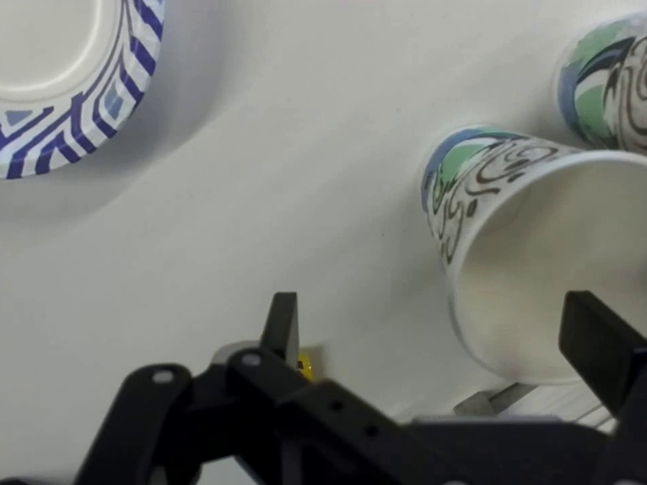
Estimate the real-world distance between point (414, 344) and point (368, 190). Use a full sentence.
In the real scene, point (414, 344) and point (368, 190) are separated by 0.109 m, point to point.
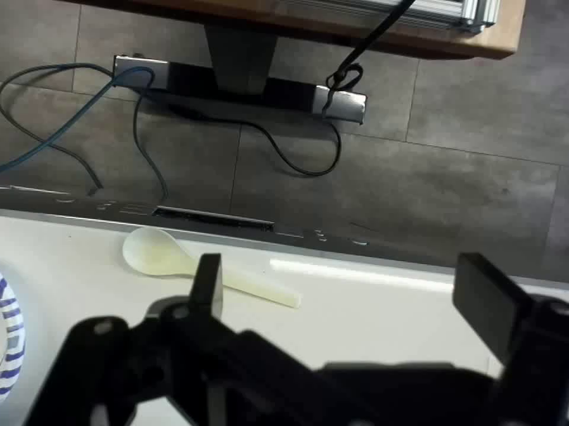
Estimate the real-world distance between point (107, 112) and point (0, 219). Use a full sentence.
In the real scene, point (107, 112) and point (0, 219) are separated by 0.944 m, point to point.
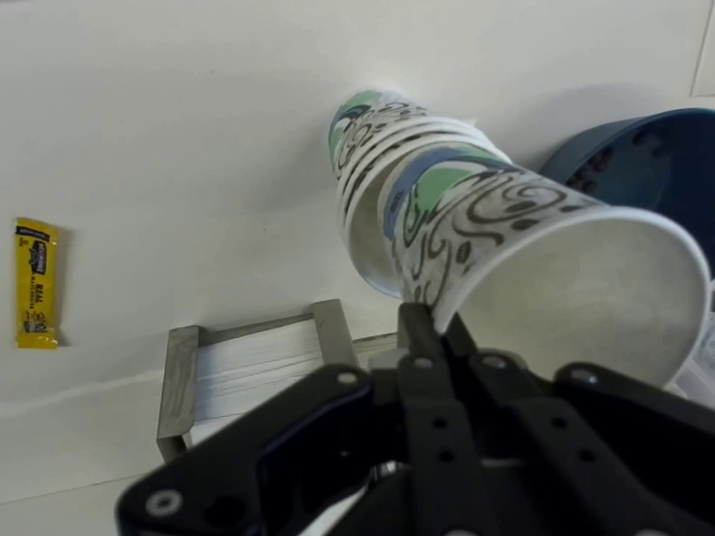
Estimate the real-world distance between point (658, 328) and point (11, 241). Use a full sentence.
In the real scene, point (658, 328) and point (11, 241) are separated by 0.384 m, point to point.
